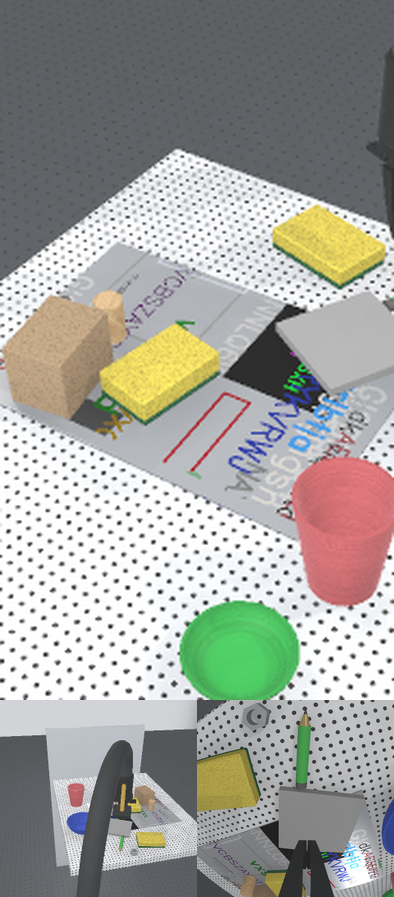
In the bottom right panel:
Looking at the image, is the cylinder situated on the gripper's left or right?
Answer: Left.
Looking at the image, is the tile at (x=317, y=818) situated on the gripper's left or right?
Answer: Right.
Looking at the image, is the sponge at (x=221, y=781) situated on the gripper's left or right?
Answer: Left.
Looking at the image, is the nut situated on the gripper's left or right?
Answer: Left.
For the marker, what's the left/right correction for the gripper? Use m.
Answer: Left 0.005 m.
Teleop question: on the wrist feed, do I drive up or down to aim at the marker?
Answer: Up.
